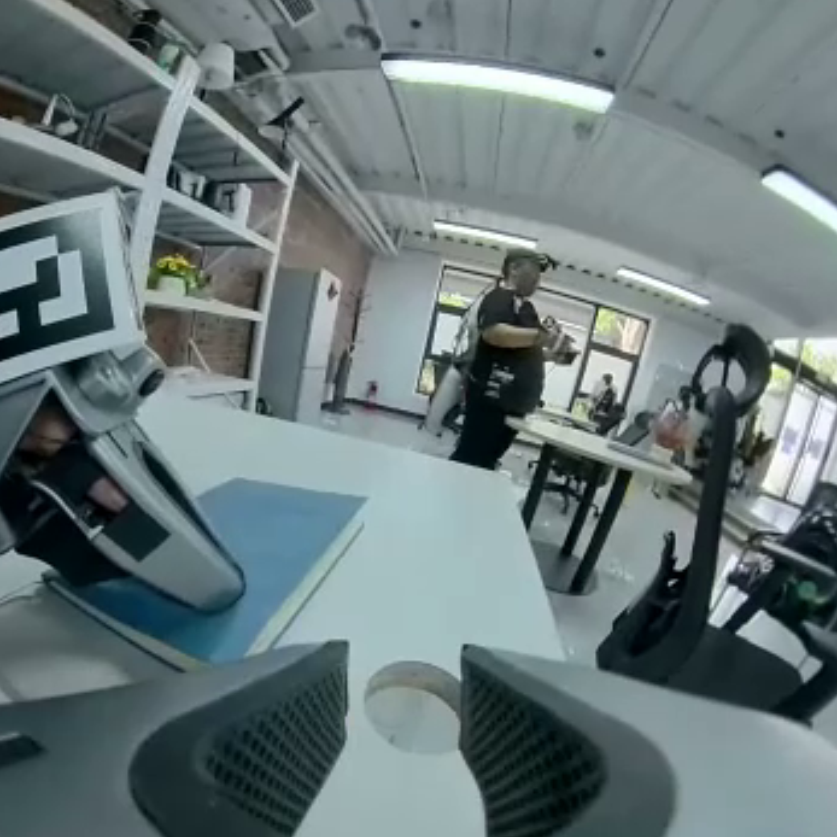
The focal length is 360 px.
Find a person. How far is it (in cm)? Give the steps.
Pixel: (500, 372)
Edges: (469, 353), (542, 366)
Size in pixels = sqrt((542 - 469)^2 + (366 - 353)^2) = 74 px
Physical size ≈ 39.2 cm
Depth = focal length * physical size / size in pixels = 360 * 39.2 / 74 = 190.7 cm
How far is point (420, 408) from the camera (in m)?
5.455
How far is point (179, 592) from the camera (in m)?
0.152
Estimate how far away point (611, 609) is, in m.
1.783
